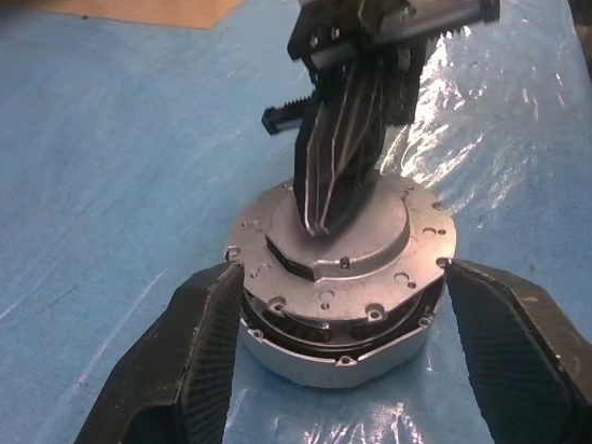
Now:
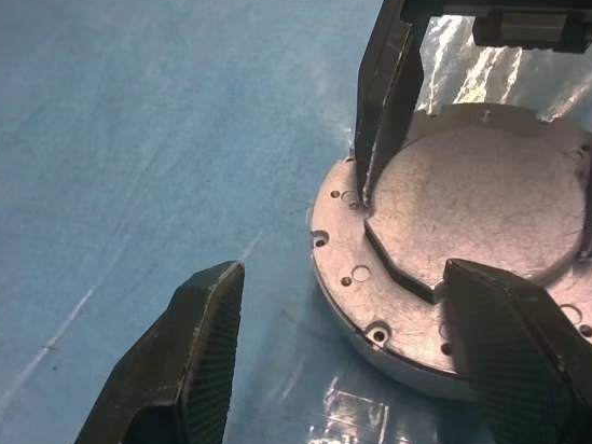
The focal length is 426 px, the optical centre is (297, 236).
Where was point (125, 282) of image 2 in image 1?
[47, 299]
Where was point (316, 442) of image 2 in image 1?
hidden
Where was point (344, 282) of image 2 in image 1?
moved
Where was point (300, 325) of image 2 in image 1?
hidden
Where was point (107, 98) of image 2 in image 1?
[58, 150]
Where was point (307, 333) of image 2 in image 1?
hidden
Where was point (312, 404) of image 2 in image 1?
hidden
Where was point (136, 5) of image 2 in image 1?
[98, 78]
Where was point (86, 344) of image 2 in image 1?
[2, 347]
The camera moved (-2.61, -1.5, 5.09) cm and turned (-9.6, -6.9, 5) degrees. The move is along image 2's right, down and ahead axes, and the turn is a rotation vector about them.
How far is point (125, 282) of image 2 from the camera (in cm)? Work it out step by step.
In image 1: (47, 299)
Lens distortion: small
Corrected for the turn = (47, 299) rotated by (9.6, 6.9, -5) degrees = (117, 243)
Shift in y = 243 - 282 = -39 px
Pixels from centre = 243 - 236 = 7 px
Depth = (focal length * move down - pixels from centre * move ahead) / shift = (426 * (-1.5) - 7 * 5.09) / (-39) = (-639 - 35.63) / (-39) = -674.63 / (-39) = 17.3 cm
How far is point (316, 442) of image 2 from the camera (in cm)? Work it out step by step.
In image 1: hidden, so can't triangulate
Depth ≈ 13.5 cm
